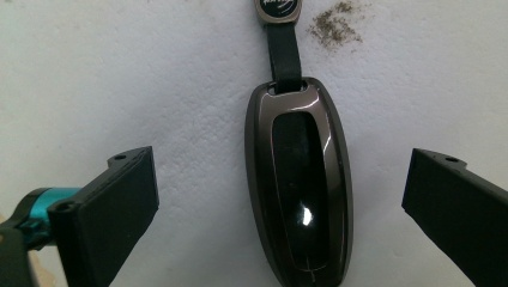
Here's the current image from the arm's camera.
the black strap distance from lens = 11 cm
sensor-to-key fob near (298,175) distance = 11 cm
the black strap width across = 1 cm
